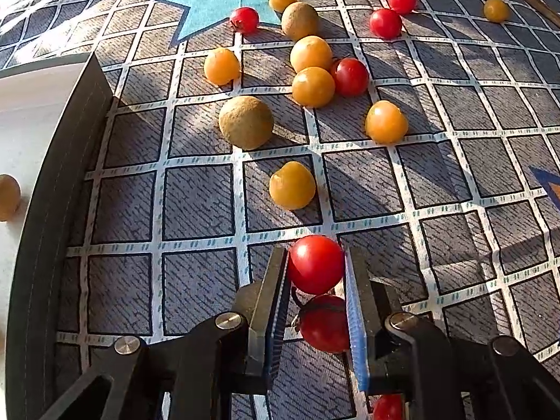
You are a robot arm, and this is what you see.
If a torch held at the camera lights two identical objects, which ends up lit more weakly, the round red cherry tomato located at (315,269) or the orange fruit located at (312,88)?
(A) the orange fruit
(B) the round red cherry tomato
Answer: A
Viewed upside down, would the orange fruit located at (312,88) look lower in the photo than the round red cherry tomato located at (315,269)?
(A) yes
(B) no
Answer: A
